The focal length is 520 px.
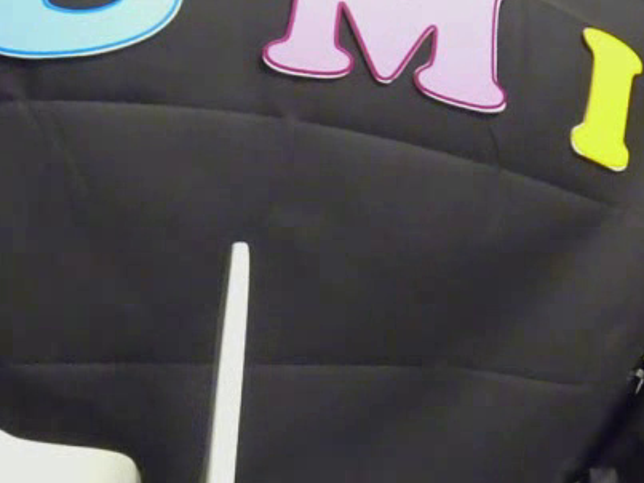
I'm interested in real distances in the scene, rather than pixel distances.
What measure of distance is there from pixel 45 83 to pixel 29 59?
4.8cm

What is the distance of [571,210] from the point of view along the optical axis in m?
0.857

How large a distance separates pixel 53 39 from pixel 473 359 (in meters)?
0.844

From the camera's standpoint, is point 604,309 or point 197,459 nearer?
point 197,459

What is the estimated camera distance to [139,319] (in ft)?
2.176

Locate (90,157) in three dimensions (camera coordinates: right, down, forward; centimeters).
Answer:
(-28.1, -13.7, 61.5)

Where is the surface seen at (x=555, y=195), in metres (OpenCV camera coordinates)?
(0.394, -0.113, 0.840)

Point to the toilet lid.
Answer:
(227,416)

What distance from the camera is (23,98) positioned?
57.2cm

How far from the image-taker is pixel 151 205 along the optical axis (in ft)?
2.131

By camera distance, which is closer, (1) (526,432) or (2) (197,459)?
(2) (197,459)

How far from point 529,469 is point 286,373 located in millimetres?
639

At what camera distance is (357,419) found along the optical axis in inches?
31.47

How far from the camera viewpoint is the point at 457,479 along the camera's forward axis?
35.57 inches

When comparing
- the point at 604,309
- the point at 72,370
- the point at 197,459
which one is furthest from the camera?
the point at 604,309

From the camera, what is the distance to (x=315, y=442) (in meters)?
0.783

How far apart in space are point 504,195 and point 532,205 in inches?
2.50

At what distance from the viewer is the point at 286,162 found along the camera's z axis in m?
0.699
